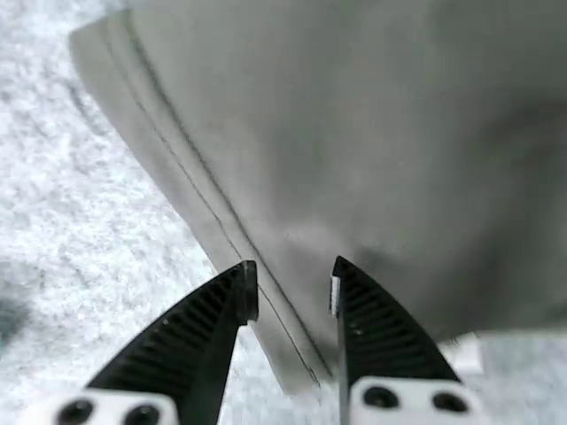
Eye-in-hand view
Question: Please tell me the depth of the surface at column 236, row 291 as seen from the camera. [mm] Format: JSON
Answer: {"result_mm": 118}

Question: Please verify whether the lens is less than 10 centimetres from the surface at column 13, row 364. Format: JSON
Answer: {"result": false}

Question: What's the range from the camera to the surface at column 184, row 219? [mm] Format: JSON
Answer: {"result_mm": 153}

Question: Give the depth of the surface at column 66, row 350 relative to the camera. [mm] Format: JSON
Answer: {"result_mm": 193}

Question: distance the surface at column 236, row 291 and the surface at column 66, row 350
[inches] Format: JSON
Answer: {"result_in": 4.9}

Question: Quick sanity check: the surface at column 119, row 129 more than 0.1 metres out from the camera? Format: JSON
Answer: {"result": true}

